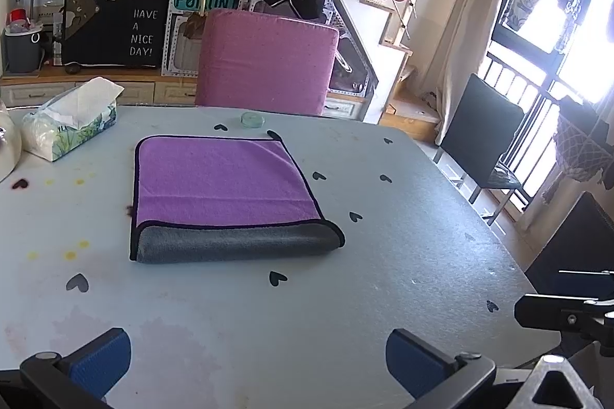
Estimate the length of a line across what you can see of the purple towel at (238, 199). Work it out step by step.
True span ≈ 29.4 cm
Edge pixels: (135, 199), (314, 199)
Apparent span = 314 - 135 = 179 px
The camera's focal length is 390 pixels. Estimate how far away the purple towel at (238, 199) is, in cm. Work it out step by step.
Depth = focal length · true span / apparent span = 390 · 29.4 / 179 = 64.1 cm
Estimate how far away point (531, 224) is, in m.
2.18
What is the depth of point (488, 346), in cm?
49.9
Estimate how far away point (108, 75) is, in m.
2.02
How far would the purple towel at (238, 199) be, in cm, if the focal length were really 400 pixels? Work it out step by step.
Depth = focal length · true span / apparent span = 400 · 29.4 / 179 = 65.7 cm
